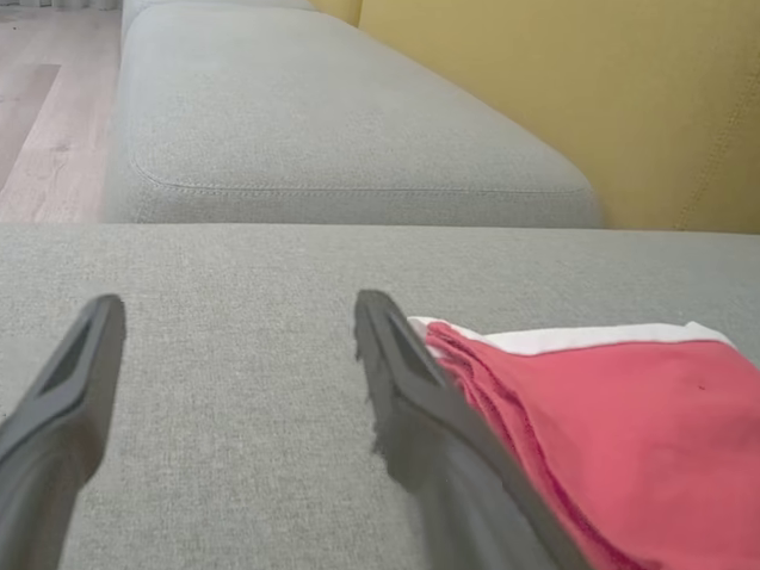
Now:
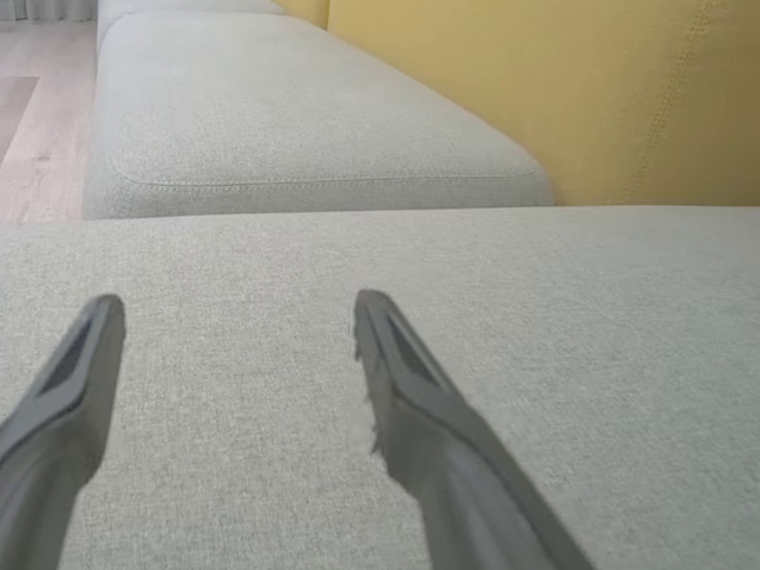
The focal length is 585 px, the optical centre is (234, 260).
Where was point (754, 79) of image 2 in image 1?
out of view
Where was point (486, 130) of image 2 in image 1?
[531, 141]
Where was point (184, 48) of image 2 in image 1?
[213, 41]
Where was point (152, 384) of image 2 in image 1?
[180, 427]
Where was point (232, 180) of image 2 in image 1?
[262, 185]
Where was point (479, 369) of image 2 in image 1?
hidden
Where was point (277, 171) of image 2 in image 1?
[311, 176]
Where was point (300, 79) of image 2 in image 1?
[334, 79]
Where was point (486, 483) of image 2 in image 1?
on the gripper
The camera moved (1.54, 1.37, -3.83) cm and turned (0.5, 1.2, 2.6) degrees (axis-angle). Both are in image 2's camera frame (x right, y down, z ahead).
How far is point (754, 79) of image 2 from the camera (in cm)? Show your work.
Same point in image 1: out of view, so can't triangulate
Estimated depth ≈ 60.0 cm
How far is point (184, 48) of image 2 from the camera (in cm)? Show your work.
Same point in image 1: (213, 41)
Lens distortion: small
With the camera's turn undone = (213, 41) rotated by (-0.5, -1.2, -2.6) degrees = (191, 48)
Parallax in x = 191 − 184 = 7 px, too small to triangulate
Estimated depth ≈ 104.3 cm
